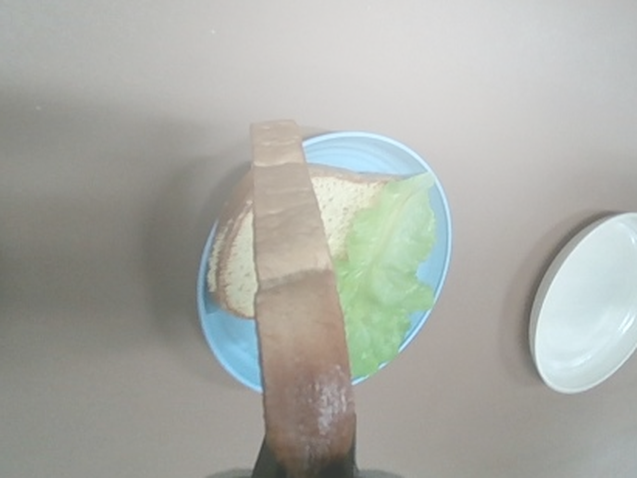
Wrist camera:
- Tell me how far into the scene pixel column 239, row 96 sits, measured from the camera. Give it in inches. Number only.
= 14.6
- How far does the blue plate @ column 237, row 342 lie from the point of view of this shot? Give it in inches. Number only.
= 16.4
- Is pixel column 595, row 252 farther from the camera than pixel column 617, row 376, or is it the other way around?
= pixel column 617, row 376
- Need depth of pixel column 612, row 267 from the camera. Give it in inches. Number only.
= 24.3
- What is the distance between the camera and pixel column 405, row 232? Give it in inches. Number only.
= 16.2
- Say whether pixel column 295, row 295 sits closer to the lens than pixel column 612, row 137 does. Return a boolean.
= true
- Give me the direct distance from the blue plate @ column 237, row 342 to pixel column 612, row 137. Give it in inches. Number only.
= 15.7
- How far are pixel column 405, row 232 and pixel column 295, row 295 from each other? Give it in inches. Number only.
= 11.3
